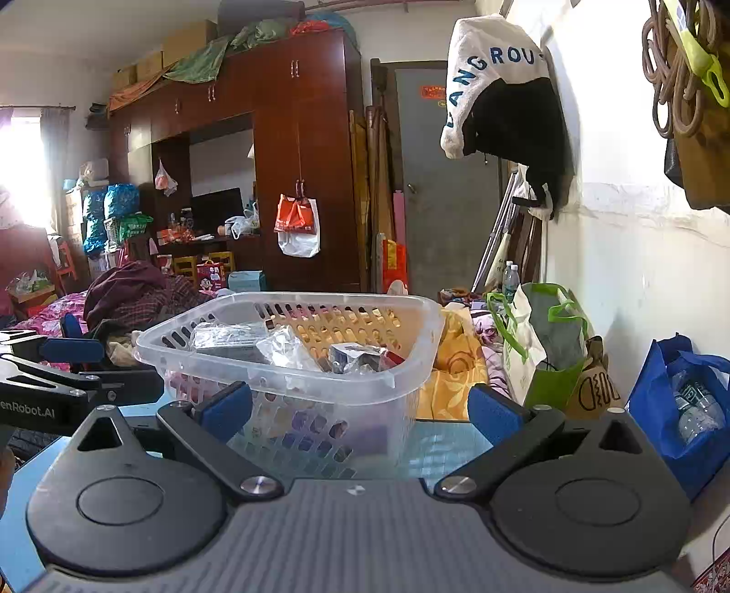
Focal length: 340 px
Distance from point (173, 82) to point (432, 356), in m? Just the number.
Answer: 3.39
the depth at point (406, 200), in m? Just the number.
Answer: 2.54
am i right that point (587, 143) is further from camera than point (432, 356)
True or false?
Answer: true
From this vantage point, how far off is point (115, 133), in m? Just the number.
Answer: 2.55
Find the depth of point (215, 96). Give it in m. Just the number.
Answer: 2.25
